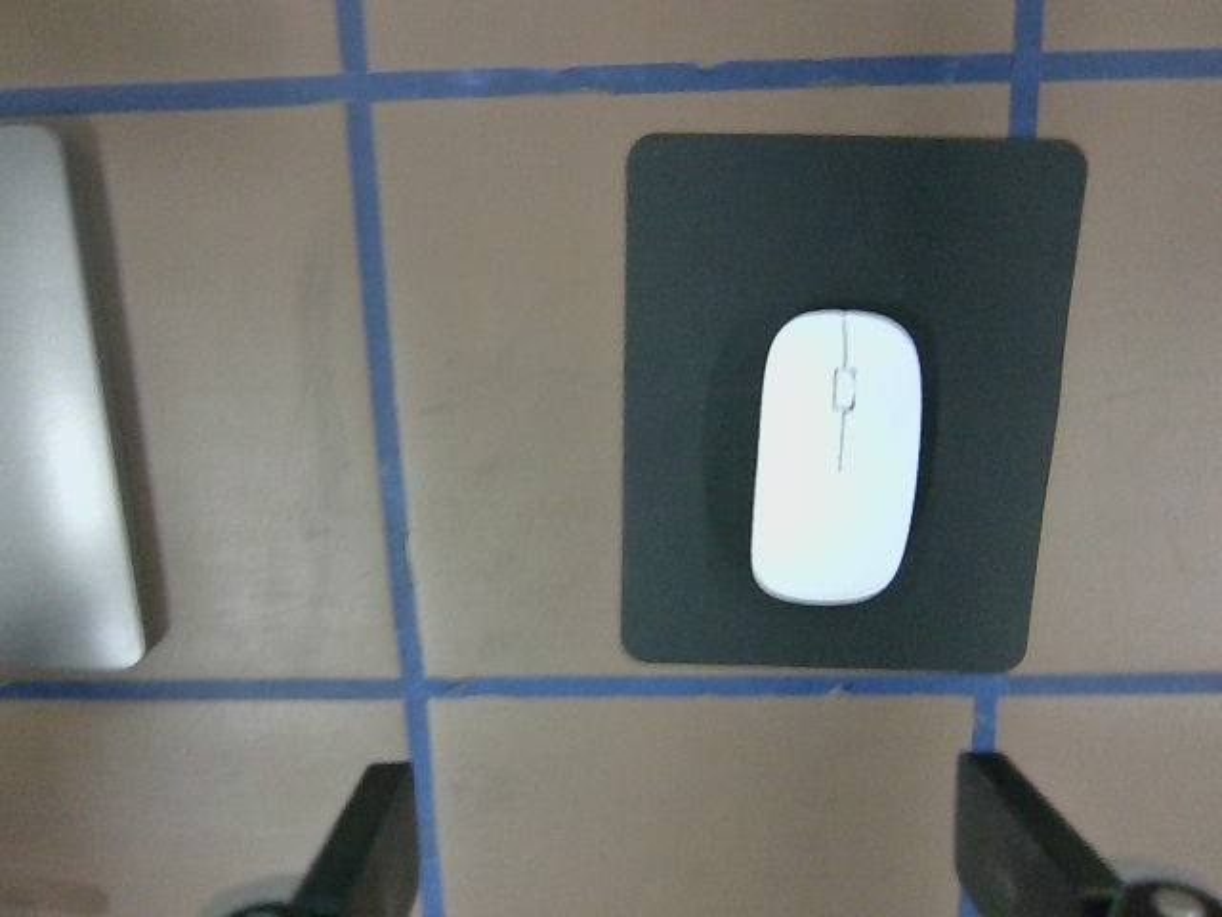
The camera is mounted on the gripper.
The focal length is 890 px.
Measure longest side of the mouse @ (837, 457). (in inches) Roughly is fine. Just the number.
4
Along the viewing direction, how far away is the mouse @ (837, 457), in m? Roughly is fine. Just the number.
0.32
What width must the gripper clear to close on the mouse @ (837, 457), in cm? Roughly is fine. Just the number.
6
